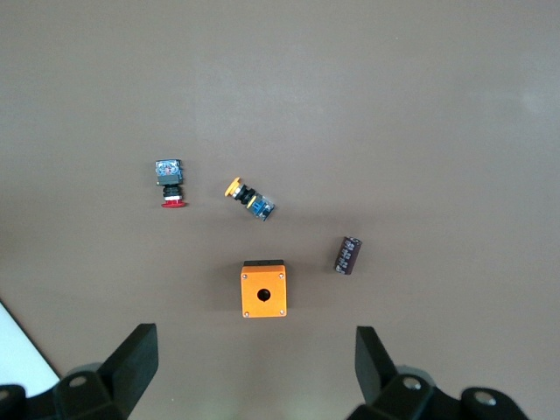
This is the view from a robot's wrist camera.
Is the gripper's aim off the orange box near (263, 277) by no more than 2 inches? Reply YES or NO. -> NO
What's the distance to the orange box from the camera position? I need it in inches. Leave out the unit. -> 21.5
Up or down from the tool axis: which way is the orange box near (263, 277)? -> down
